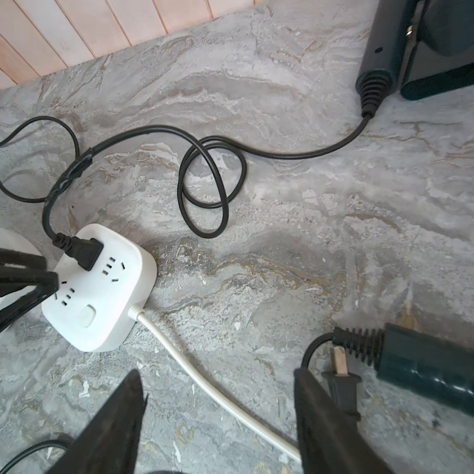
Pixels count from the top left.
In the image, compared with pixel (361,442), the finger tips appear higher.
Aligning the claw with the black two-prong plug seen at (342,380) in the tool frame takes 3.1 inches to the right and 2.7 inches down.
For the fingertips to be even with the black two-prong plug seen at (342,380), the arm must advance 2.0 inches.
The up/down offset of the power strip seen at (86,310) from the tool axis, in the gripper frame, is 3.1 inches down.
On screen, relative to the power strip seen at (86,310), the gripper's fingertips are lower.
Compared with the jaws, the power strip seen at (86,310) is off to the left.
